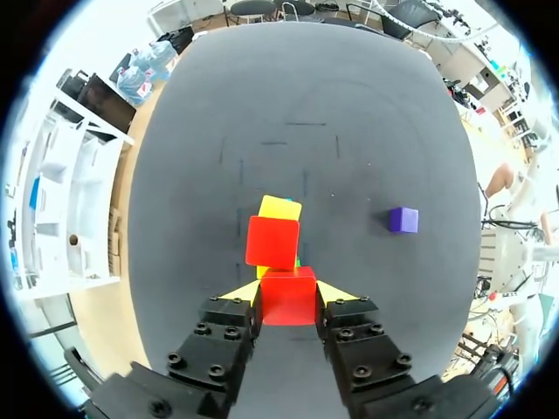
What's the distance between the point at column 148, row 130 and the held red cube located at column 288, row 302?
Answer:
36.7cm
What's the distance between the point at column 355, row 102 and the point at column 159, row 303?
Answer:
45.2cm
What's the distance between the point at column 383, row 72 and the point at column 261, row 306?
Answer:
43.1cm
